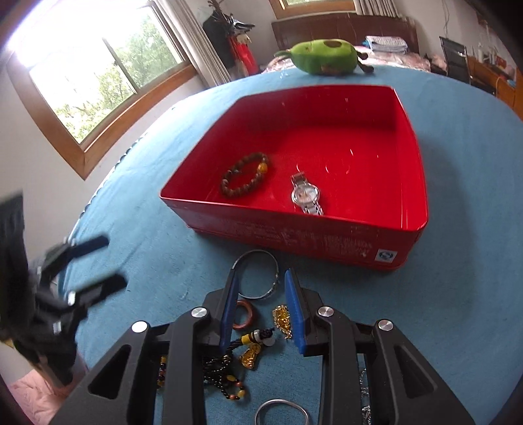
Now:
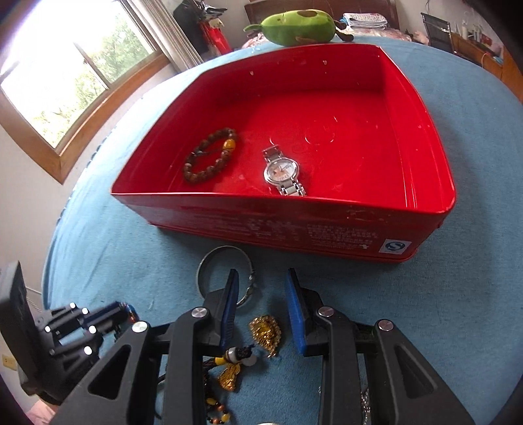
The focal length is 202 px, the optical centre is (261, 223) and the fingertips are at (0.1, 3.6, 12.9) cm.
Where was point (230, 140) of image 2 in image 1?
[263, 164]
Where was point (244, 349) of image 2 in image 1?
[267, 331]
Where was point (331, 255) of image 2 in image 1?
[340, 261]
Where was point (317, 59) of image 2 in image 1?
[340, 97]
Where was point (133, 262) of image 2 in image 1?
[168, 258]
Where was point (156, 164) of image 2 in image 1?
[198, 177]
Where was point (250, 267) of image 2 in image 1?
[276, 268]
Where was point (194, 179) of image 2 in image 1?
[231, 194]
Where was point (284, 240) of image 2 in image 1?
[306, 247]
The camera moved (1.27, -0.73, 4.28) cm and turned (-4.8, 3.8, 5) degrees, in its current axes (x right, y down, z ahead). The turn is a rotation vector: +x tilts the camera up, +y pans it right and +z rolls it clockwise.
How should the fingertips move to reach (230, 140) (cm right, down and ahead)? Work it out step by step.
Same point in image 1: (263, 164)
Lens distortion: too large to triangulate
Depth by eye ≈ 20.6 cm
Right of the camera ≈ -3.4 cm
Down from the camera ≈ -9.1 cm
From the fingertips = (right, down, depth) - fingertips = (-3.4, -9.1, 20.6) - (0.1, 3.6, 12.9) = (-3.5, -12.7, 7.7) cm
Between the fingers? no
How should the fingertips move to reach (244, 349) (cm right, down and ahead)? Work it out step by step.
Same point in image 1: (267, 331)
Lens distortion: too large to triangulate
Depth by eye ≈ 11.3 cm
Right of the camera ≈ -1.1 cm
Down from the camera ≈ 8.3 cm
From the fingertips = (right, down, depth) - fingertips = (-1.1, 8.3, 11.3) - (0.1, 3.6, 12.9) = (-1.2, 4.7, -1.6) cm
Between the fingers? no
